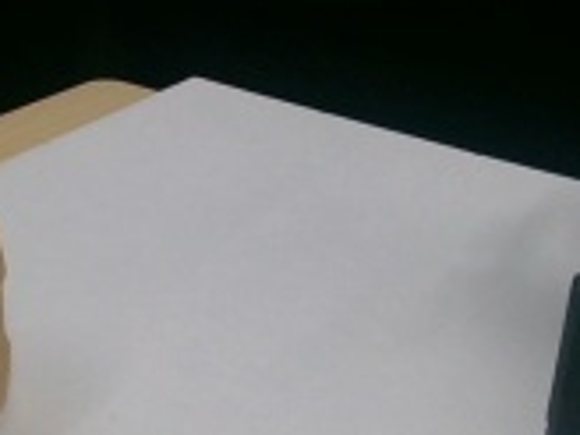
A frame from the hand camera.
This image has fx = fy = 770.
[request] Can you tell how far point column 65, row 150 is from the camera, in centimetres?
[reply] Roughly 51.9 centimetres from the viewpoint.
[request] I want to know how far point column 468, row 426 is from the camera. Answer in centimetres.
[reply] It's roughly 33.8 centimetres from the lens.
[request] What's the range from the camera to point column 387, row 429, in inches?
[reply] Point column 387, row 429 sits about 12.8 inches away.
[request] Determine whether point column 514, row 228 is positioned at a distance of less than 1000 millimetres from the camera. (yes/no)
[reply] Yes.
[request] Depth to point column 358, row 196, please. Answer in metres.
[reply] Estimated at 0.519 metres.
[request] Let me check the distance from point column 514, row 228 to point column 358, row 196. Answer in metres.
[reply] It comes to 0.098 metres.
